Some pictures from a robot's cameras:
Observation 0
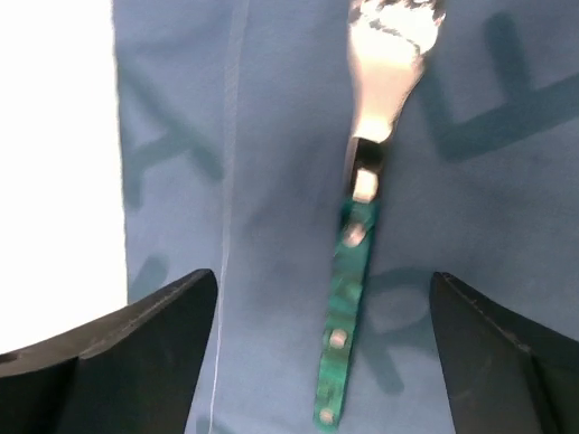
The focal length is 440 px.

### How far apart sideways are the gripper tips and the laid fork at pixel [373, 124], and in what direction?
Right by 1.6 cm

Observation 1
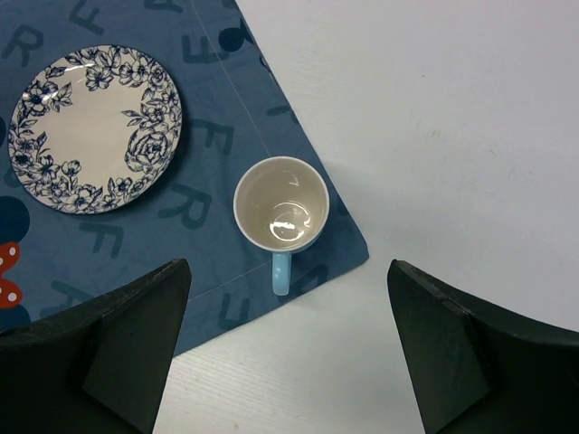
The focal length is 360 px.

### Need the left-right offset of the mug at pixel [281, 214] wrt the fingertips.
Left by 0.6 cm

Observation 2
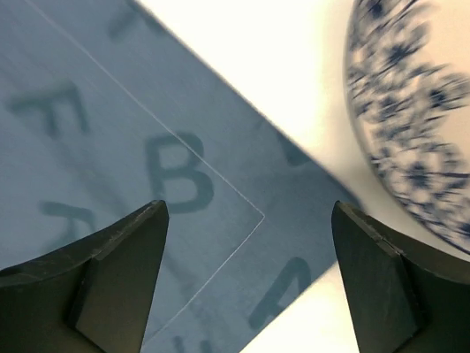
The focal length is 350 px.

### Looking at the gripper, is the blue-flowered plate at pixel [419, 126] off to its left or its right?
Right

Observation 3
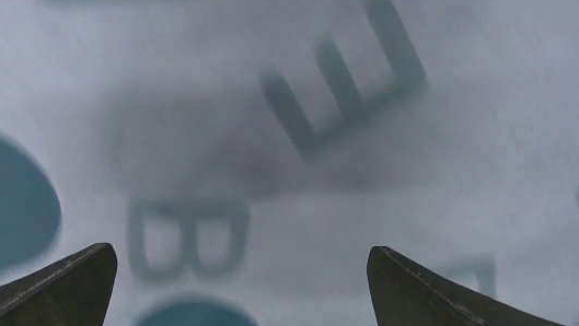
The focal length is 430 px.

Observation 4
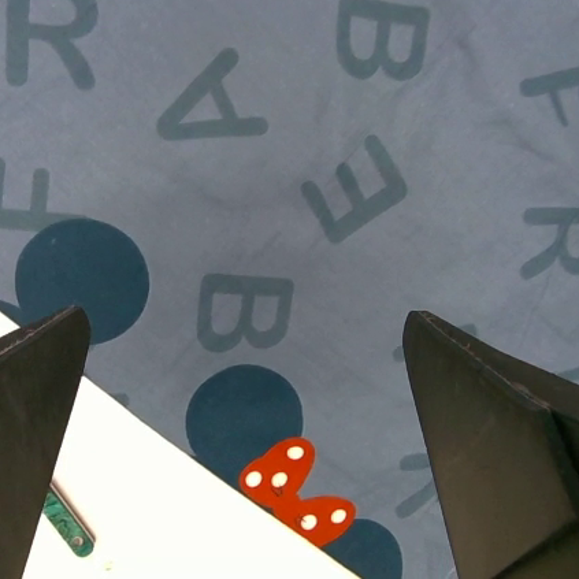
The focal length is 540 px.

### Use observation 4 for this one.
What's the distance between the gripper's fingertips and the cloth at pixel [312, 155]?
17.9 cm

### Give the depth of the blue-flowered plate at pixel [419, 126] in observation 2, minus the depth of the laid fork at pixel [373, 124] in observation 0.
6.0 cm

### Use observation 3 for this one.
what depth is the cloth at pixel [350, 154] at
17.4 cm

